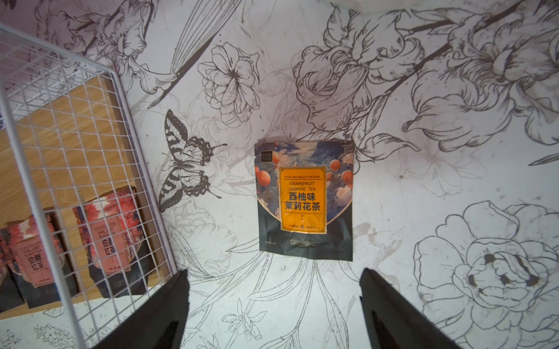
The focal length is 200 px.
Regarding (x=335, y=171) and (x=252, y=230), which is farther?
(x=252, y=230)

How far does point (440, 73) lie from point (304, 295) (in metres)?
0.191

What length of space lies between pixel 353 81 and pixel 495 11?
9.4cm

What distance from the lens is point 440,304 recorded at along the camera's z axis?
0.150m

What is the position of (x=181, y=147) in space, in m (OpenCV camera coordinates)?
(-0.087, -0.021, 0.184)

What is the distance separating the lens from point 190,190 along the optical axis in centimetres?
18.5

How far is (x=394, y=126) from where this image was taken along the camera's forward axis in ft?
0.480

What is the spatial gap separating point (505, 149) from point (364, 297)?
0.461ft

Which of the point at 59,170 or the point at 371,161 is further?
the point at 59,170

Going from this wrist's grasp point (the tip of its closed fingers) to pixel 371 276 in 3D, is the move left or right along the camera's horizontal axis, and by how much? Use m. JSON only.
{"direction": "right", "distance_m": 0.042}

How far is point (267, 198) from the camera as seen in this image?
167 millimetres

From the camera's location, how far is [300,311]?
172 millimetres

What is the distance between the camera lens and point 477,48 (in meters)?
0.132

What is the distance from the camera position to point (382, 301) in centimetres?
7.8

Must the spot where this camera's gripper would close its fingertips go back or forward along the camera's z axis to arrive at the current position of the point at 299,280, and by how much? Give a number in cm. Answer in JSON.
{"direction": "forward", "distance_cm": 7.5}

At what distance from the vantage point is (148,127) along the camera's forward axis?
0.189 metres

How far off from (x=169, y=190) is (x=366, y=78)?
194 mm

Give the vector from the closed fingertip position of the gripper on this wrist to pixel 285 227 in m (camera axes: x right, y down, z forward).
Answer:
(0.009, -0.006, 0.070)

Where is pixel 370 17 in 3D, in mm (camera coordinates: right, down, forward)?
(70, -105, 144)

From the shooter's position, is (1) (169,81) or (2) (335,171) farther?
(1) (169,81)

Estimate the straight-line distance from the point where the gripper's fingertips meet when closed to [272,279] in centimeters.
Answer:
9.0

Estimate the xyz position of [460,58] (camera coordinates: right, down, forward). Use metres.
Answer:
(0.128, -0.072, 0.135)

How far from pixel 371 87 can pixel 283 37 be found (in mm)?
78

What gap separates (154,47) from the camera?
0.592 ft

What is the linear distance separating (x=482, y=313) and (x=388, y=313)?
139 millimetres
